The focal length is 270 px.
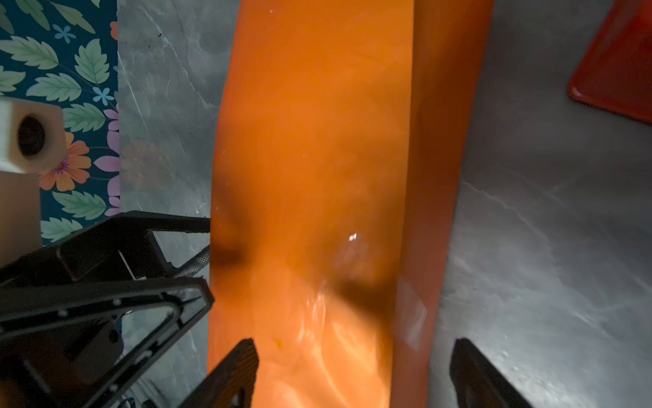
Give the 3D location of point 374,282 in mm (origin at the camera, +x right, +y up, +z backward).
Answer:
(20, -29, -104)

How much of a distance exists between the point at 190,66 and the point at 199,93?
0.043m

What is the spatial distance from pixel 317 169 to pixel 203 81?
287 millimetres

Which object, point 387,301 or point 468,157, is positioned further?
point 468,157

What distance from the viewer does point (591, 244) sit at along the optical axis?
0.112 metres

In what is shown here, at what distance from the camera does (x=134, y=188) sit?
49.5 centimetres

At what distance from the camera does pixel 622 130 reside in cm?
10.3

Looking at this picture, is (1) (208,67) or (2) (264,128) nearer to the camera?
(2) (264,128)

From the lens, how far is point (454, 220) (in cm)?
15.1

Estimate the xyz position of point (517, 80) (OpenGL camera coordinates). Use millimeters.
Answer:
(100, 60, -128)

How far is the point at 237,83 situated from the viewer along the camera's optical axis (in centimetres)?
15.0

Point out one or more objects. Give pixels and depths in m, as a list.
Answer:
- paper (316, 135): 0.115 m

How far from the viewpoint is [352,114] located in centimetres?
10.4

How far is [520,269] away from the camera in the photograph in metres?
0.131

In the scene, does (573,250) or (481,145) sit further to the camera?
(481,145)

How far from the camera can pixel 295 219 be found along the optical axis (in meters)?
0.125

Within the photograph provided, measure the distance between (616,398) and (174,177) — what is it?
0.459 metres

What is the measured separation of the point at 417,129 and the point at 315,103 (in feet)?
0.149
